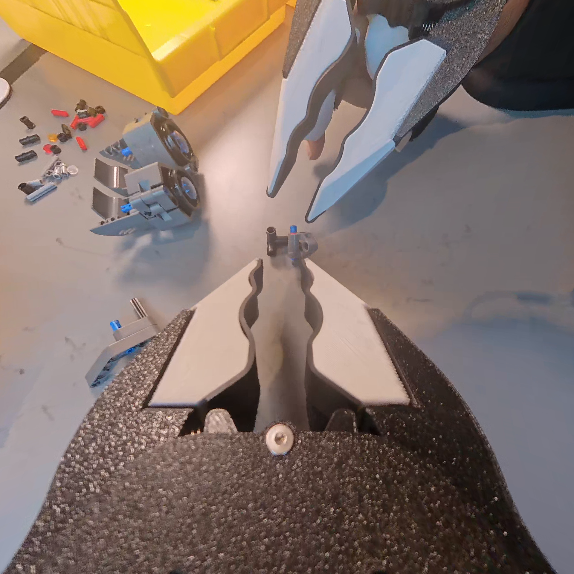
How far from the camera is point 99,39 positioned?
199 millimetres

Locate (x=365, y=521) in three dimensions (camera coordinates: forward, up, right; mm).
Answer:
(41, -40, 13)

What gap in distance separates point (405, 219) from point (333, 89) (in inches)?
4.02

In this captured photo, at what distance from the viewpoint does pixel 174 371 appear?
71 mm

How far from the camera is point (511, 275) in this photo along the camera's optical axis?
0.546 ft

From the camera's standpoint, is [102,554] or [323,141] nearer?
[102,554]

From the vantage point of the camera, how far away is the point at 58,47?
253 mm

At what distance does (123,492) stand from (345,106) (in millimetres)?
295

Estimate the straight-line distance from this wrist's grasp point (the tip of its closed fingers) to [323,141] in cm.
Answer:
11.4

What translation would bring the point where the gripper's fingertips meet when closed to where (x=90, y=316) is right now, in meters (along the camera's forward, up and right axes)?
(0.016, -0.035, -0.138)

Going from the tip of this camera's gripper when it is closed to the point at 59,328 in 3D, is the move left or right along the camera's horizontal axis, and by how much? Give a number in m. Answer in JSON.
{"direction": "left", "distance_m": 0.158}

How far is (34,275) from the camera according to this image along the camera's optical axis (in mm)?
182

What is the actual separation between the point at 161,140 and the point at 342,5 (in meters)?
0.131

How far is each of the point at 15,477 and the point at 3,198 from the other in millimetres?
219

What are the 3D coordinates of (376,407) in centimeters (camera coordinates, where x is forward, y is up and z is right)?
(6.3, -3.1, 2.3)

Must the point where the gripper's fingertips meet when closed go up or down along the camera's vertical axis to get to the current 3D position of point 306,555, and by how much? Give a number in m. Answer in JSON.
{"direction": "down", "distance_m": 0.057}

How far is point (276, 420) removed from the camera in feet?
0.466

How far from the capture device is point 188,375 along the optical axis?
0.070 m

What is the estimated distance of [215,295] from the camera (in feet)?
0.338

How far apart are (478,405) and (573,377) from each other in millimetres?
61

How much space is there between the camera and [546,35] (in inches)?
7.80

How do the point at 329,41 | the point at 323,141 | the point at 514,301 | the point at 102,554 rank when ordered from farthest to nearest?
1. the point at 323,141
2. the point at 514,301
3. the point at 329,41
4. the point at 102,554

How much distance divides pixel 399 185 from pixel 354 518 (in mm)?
214

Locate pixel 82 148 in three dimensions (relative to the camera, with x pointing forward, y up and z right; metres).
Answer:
(0.224, 0.128, -0.189)

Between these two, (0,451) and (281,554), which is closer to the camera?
(281,554)

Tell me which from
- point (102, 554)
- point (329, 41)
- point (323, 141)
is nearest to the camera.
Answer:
point (102, 554)

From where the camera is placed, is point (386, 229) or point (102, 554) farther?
point (386, 229)
